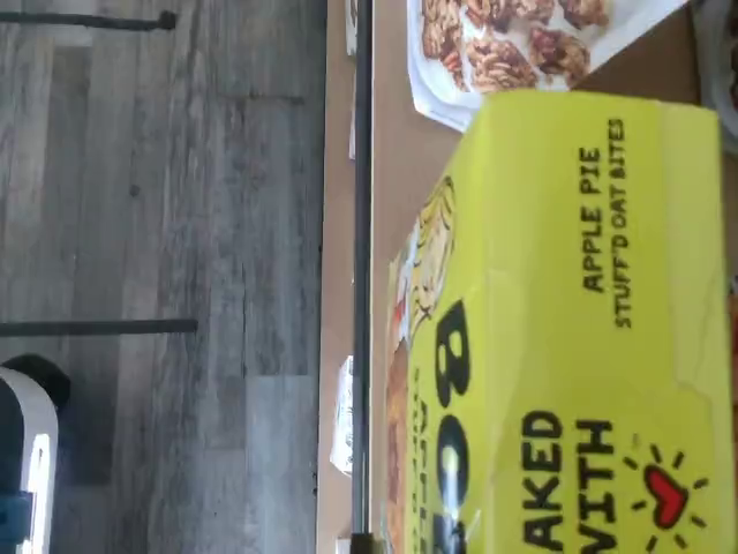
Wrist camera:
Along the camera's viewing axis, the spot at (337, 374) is 91.4 centimeters out.
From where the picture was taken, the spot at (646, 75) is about 32.8 centimeters away.
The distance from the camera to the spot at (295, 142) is 106.1 centimeters.
